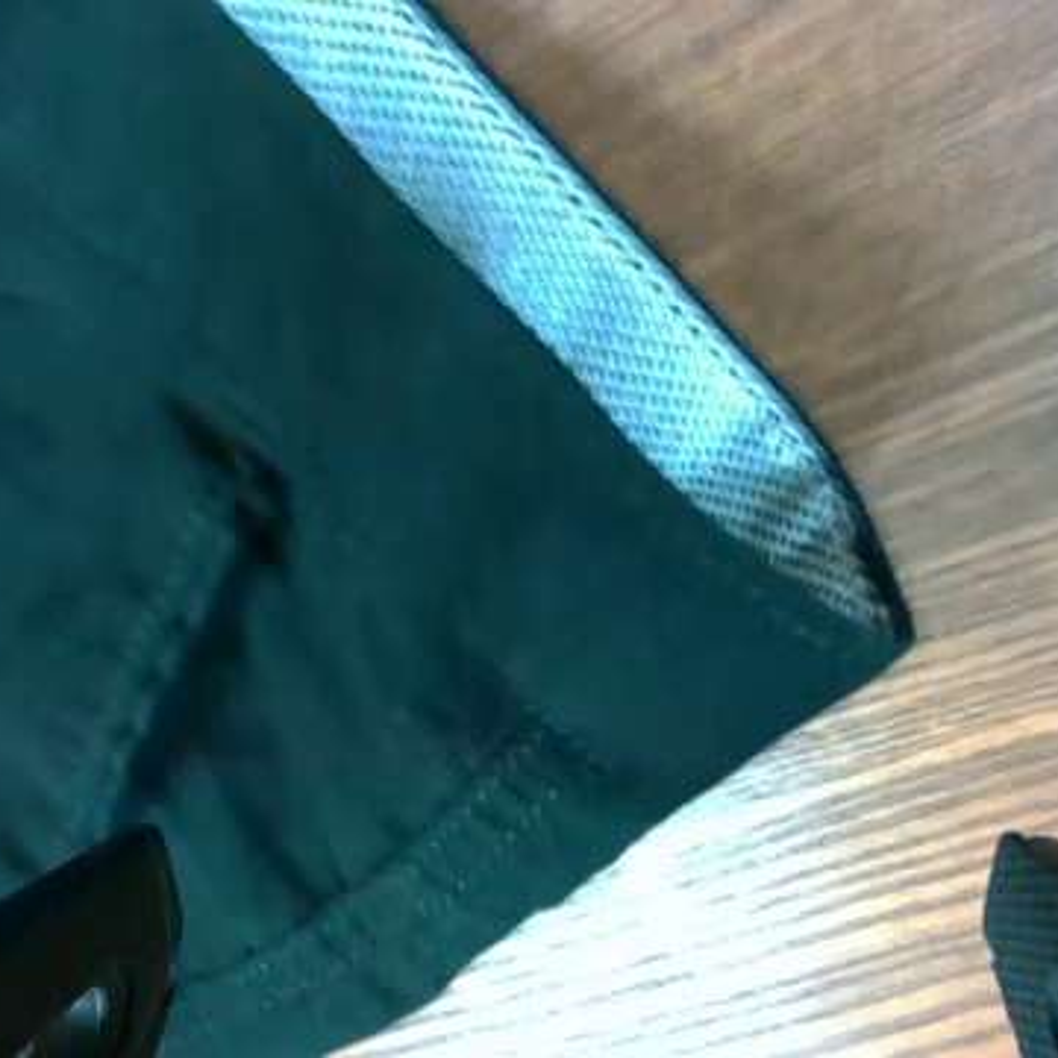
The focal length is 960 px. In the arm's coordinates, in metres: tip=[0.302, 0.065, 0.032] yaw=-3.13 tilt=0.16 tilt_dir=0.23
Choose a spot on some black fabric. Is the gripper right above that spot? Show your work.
Black fabric: pixel (177, 539)
Going straight down, the gripper lands at: (644, 669)
Offset right in the image ≈ -0.067 m
Offset up in the image ≈ 0.012 m
Image right, in the arm's axes = (cos(yaw), sin(yaw)) = (cos(-3.13), sin(-3.13)) = (-1.000, -0.012)
Image up, in the arm's axes = (-sin(yaw), cos(yaw)) = (0.012, -1.000)
Move = offset right × image right + offset up × image up = -0.067 × (-1.000, -0.012) + 0.012 × (0.012, -1.000) = (0.067, -0.011) m
Target = tip + move = (0.302, 0.065) + (0.067, -0.011) = (0.369, 0.054) m
Length of the move = √(0.067² + (-0.011)²) = 0.068 m
Lined up (within 0.02 m)? 0.068 ≥ 0.02, so no
